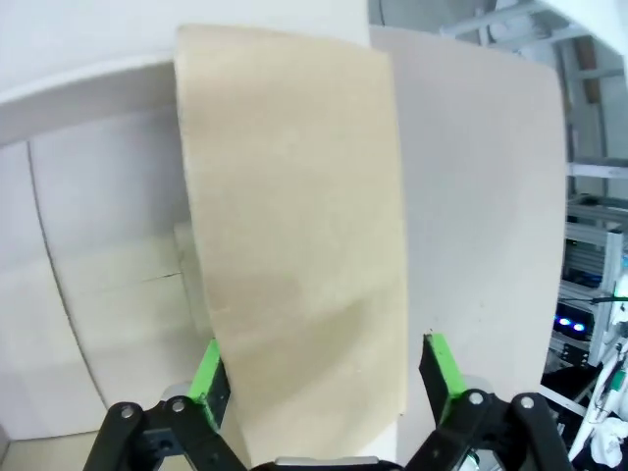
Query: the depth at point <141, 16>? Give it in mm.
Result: roughly 122 millimeters
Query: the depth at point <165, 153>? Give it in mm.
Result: roughly 232 millimeters
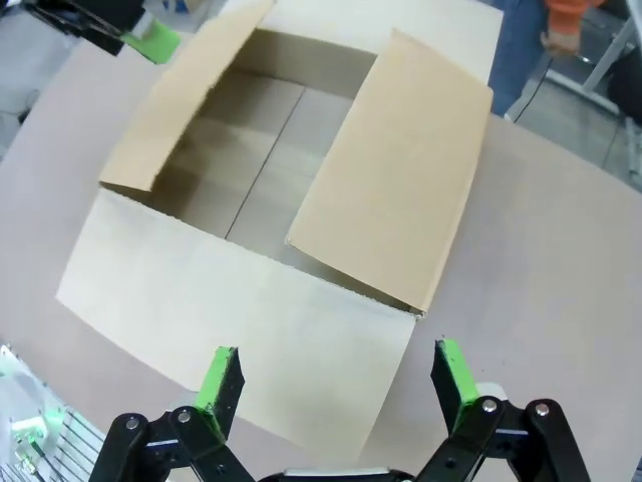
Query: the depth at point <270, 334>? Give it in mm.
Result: roughly 281 millimeters
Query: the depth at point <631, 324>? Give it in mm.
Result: roughly 340 millimeters
